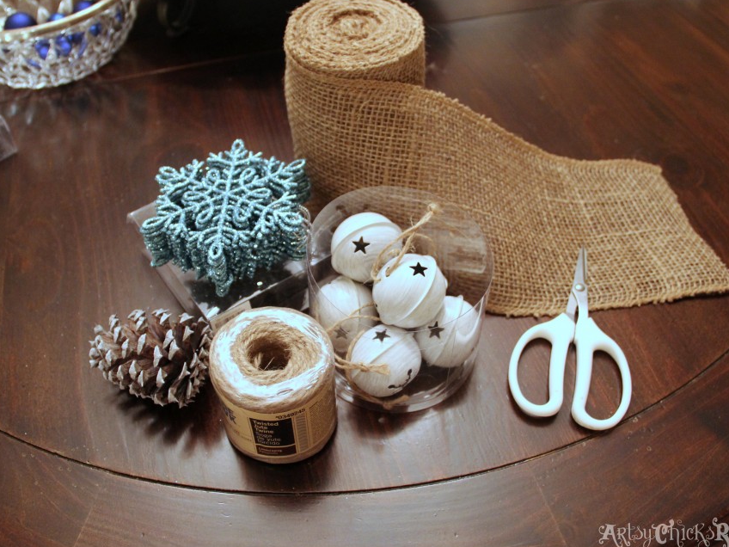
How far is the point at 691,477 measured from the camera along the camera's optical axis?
52 centimetres

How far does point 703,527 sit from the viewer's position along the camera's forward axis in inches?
19.5

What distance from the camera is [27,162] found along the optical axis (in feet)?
2.55

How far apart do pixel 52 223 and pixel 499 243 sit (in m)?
0.43

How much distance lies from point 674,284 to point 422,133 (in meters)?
0.26

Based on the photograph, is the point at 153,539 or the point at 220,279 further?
the point at 220,279

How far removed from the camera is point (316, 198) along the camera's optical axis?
0.70m

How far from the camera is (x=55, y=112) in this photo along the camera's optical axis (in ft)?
2.75

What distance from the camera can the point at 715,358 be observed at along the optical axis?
1.95ft

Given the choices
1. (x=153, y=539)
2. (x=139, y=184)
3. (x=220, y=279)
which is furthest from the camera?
(x=139, y=184)

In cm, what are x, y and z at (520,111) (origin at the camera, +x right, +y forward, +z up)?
(17, 82, 18)

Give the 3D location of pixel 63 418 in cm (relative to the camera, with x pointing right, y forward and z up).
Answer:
(-23, 56, -11)

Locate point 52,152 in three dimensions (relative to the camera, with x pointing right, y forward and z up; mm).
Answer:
(-336, 788, 130)

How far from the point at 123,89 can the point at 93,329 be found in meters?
0.36

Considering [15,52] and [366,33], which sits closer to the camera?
[366,33]

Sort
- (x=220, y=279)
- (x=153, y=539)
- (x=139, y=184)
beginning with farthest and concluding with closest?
(x=139, y=184) > (x=220, y=279) > (x=153, y=539)

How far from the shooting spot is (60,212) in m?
0.72

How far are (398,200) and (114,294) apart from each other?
0.26 metres

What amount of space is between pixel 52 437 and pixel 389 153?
36cm

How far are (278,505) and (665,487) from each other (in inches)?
10.6

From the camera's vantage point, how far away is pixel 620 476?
524 millimetres

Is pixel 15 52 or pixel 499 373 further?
pixel 15 52

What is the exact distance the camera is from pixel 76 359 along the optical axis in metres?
0.60
